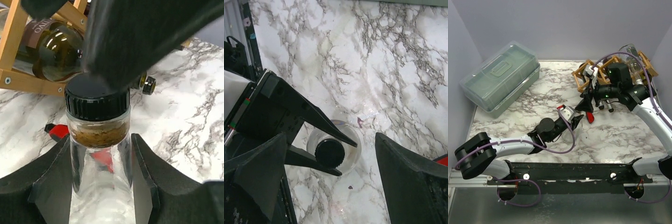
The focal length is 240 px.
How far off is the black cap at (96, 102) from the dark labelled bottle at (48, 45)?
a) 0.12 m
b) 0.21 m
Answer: b) 0.21 m
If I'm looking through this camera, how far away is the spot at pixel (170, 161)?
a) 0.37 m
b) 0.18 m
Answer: a) 0.37 m
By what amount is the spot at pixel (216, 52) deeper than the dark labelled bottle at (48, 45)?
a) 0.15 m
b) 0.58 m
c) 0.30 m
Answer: c) 0.30 m
